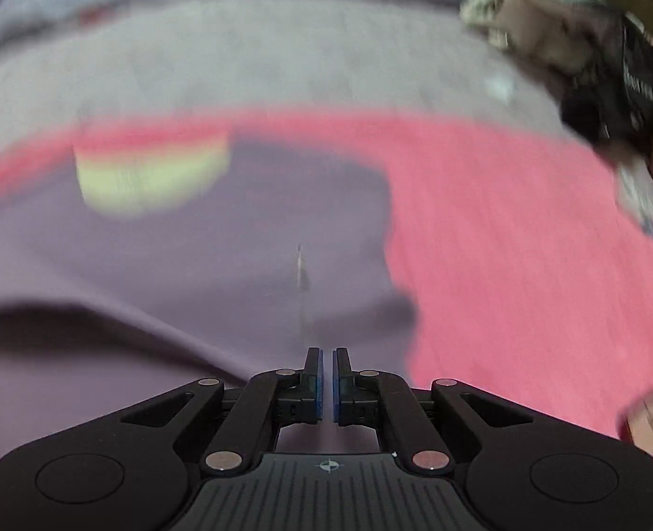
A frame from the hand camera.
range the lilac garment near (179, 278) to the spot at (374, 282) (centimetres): 11.9
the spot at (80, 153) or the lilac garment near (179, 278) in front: lilac garment near (179, 278)
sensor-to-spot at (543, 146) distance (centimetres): 37.7
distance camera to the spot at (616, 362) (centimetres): 21.5
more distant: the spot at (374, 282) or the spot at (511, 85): spot at (511, 85)
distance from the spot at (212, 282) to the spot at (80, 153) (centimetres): 21.3
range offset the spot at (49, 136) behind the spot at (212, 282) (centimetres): 7.6
